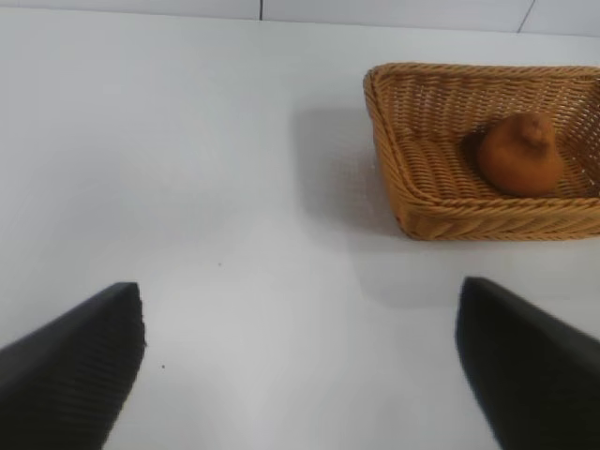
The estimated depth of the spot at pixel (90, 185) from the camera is 459 mm.
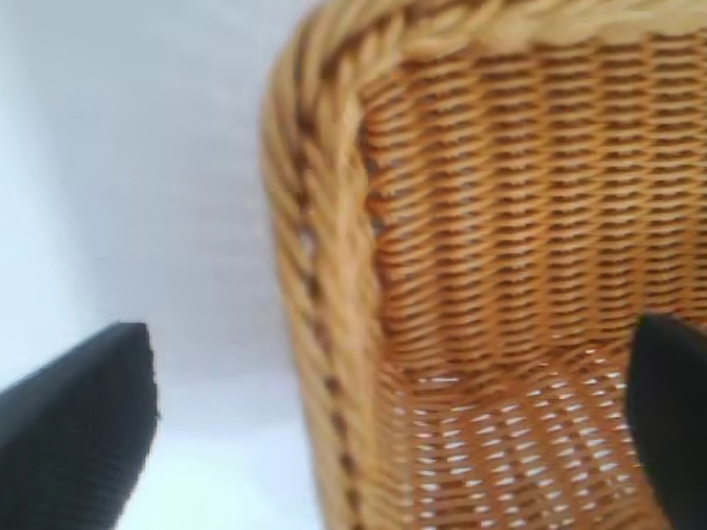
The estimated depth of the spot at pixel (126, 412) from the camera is 107 mm.
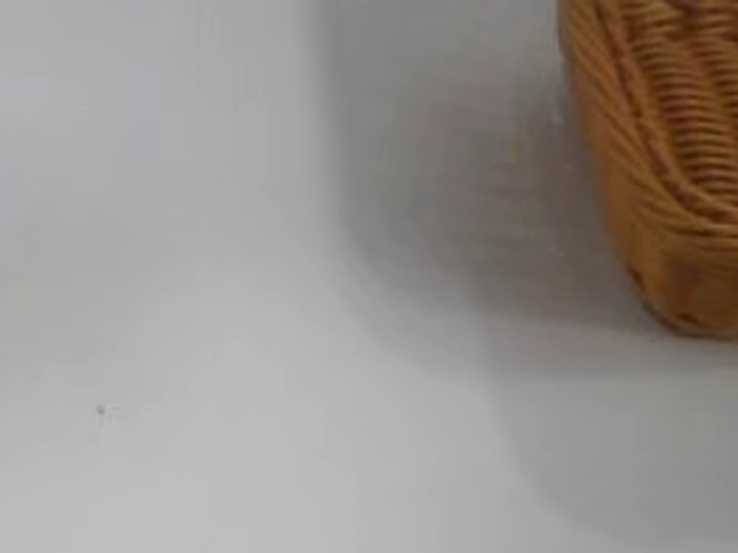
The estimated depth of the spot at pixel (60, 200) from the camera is 467 mm.
